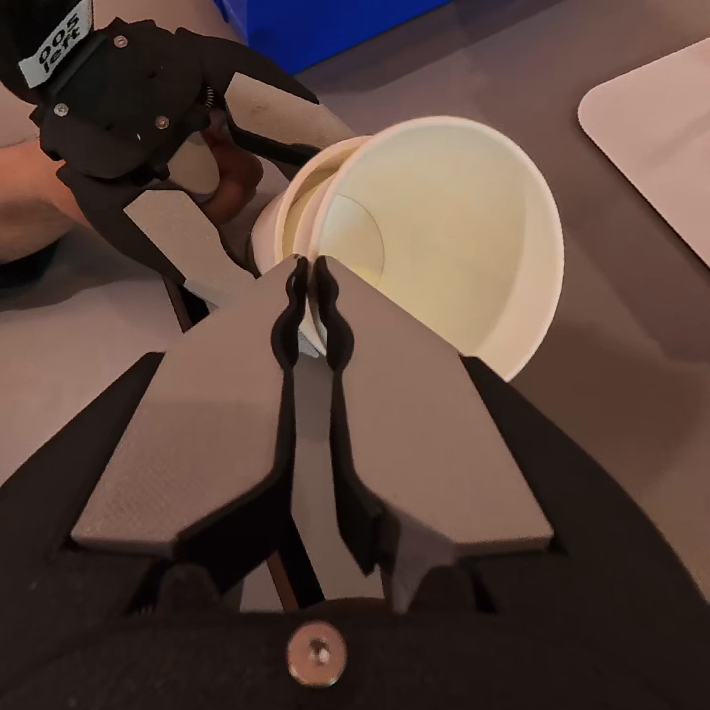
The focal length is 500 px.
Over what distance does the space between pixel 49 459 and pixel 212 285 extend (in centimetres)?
13.9

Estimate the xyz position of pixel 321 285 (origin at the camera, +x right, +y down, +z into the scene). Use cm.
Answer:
(-0.9, -1.8, 12.3)

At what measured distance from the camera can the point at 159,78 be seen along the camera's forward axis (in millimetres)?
201

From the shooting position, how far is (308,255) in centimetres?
13.6

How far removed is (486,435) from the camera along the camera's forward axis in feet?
0.271

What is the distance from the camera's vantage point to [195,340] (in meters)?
0.097

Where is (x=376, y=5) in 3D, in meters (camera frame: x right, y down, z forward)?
(0.014, -0.263, 0.353)

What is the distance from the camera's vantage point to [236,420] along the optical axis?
0.266 ft

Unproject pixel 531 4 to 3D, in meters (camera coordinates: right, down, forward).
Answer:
(0.133, -0.272, 0.374)

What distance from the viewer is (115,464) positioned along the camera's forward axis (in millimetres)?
73

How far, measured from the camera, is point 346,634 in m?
0.054

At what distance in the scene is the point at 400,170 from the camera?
15.8 centimetres

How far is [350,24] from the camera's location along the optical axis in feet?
1.173
